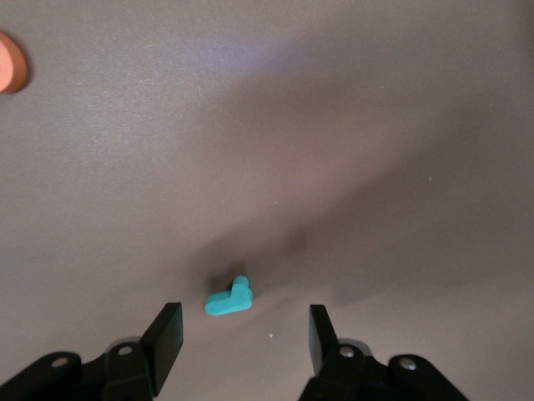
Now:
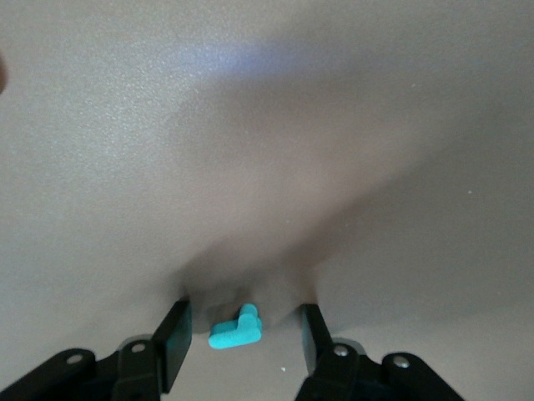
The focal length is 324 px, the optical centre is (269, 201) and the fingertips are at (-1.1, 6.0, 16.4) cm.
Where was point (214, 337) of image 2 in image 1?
[209, 304]
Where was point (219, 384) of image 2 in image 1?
[213, 349]
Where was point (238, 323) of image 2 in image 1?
[231, 293]
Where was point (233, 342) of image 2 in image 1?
[226, 310]
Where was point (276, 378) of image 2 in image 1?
[264, 343]
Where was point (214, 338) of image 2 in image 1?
[209, 306]
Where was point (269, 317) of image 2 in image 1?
[259, 287]
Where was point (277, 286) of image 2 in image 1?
[266, 260]
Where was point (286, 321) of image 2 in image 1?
[275, 291]
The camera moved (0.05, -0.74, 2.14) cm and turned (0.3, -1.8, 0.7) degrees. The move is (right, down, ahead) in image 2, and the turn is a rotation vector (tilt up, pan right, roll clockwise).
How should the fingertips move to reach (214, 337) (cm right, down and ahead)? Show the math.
In image 1: (209, 304)
Lens distortion: small
Corrected for the turn = (209, 304) rotated by (-0.3, 1.8, -0.7) degrees = (221, 306)
Parallax in y = 306 - 337 = -31 px
Pixels from centre = 306 - 201 = 105 px
Depth = (focal length × move down - pixels from centre × move ahead) / parallax = (324 × (-0.74) - 105 × 2.14) / (-31) = (-239.76 - 224.7) / (-31) = -464.46 / (-31) = 15.0 cm
Right of the camera = (x - centre x) × depth / focal length = (214 - 269) × 15.0 / 324 = -2.5 cm
Down from the camera = (y - centre y) × depth / focal length = (337 - 201) × 15.0 / 324 = 6.3 cm
Offset = (right, down, depth) - fingertips = (-2.5, 6.3, 15.0) - (-1.1, 6.0, 16.4) = (-1.4, 0.3, -1.4) cm
Between the fingers? yes
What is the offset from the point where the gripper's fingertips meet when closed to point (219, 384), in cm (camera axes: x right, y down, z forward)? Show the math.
In image 1: (213, 349)
Lens distortion: small
Corrected for the turn = (213, 349) rotated by (-0.3, 1.8, -0.7) degrees = (225, 351)
Parallax in y = 351 - 384 = -33 px
Pixels from centre = 351 - 201 = 150 px
Depth = (focal length × move down - pixels from centre × move ahead) / parallax = (324 × (-0.74) - 150 × 2.14) / (-33) = (-239.76 - 321) / (-33) = -560.76 / (-33) = 17.0 cm
Right of the camera = (x - centre x) × depth / focal length = (219 - 269) × 17.0 / 324 = -2.6 cm
Down from the camera = (y - centre y) × depth / focal length = (384 - 201) × 17.0 / 324 = 9.6 cm
Offset = (right, down, depth) - fingertips = (-2.6, 9.6, 17.0) - (-1.1, 6.0, 16.4) = (-1.5, 3.6, 0.6) cm
Between the fingers? no
